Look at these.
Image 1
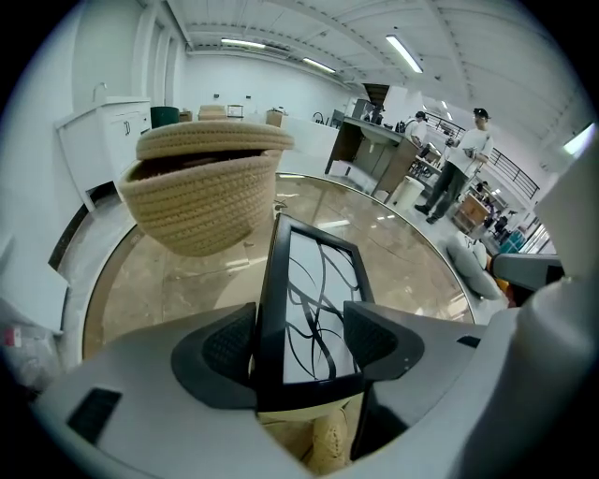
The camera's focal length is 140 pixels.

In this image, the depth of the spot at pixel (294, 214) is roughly 350 mm.
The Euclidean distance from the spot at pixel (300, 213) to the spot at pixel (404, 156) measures 1419 mm.
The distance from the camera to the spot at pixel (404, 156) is 1075 mm.
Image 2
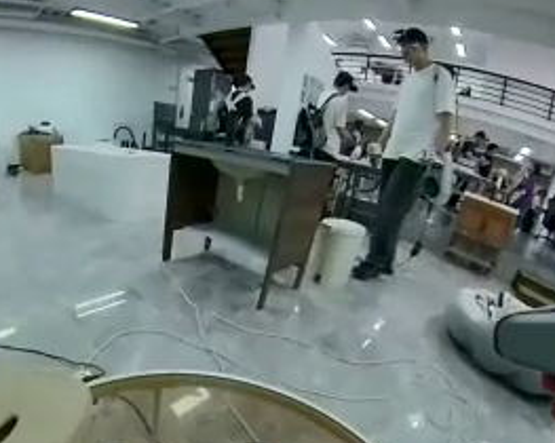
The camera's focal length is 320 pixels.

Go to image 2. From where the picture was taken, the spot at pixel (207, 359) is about 1140 mm away.
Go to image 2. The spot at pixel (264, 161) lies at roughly 1532 mm from the camera.
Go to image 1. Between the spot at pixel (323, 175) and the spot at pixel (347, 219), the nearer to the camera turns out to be the spot at pixel (347, 219).
